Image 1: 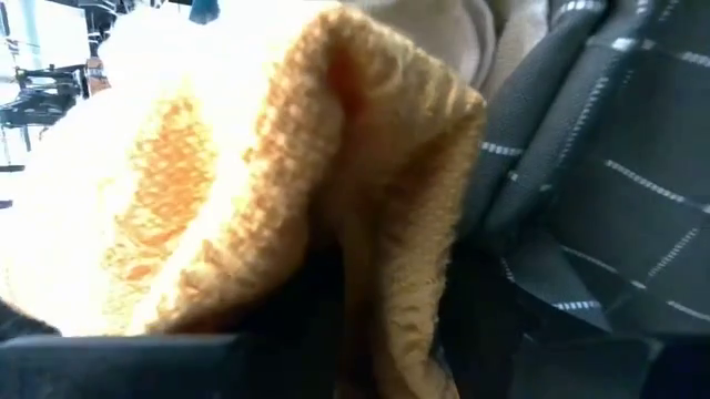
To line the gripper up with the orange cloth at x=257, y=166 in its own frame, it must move 3.9 centimetres up.
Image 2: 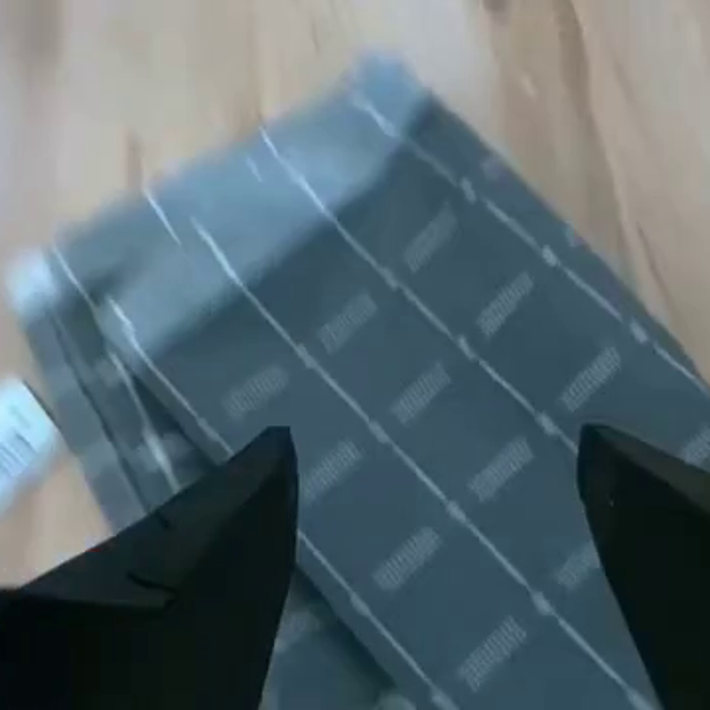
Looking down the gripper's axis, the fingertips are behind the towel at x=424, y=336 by 7.3 centimetres.
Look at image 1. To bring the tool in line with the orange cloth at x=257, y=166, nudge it left.
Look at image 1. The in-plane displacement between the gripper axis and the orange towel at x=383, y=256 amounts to 0.3 centimetres left and 1.4 centimetres up.
